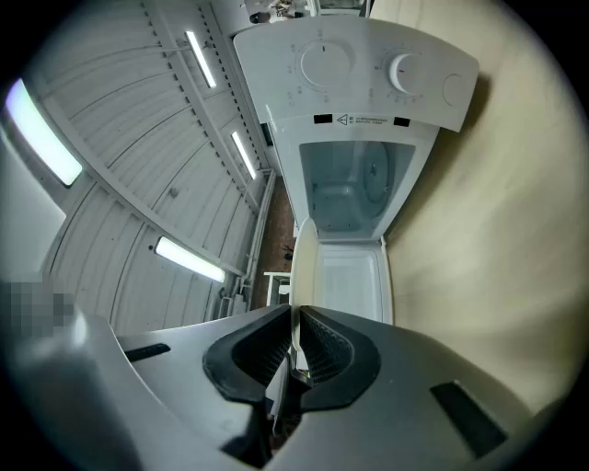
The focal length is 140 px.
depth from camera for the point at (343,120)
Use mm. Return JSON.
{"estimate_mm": 135}
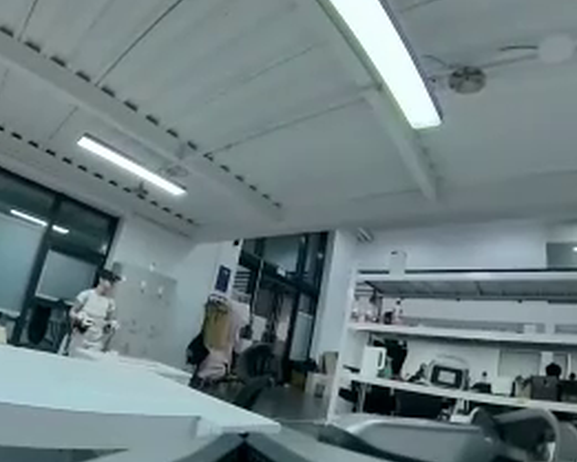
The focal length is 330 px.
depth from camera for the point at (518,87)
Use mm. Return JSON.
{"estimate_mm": 2033}
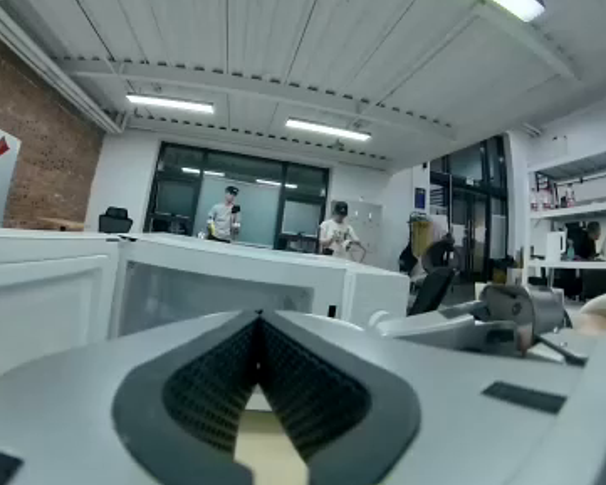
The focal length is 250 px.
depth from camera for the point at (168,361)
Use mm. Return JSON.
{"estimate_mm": 66}
